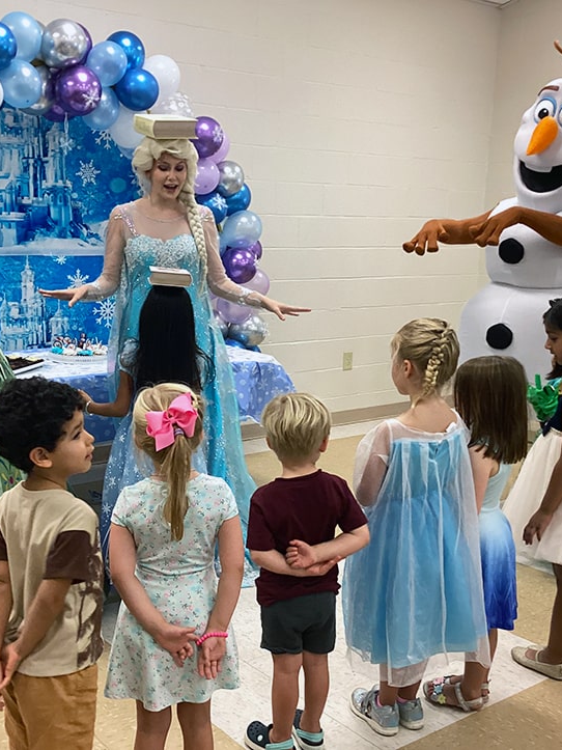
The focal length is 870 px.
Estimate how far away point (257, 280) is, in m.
4.44
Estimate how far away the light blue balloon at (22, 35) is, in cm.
355.1
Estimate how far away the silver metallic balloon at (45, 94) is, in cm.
371.7
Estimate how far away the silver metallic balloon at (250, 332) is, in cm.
433.2
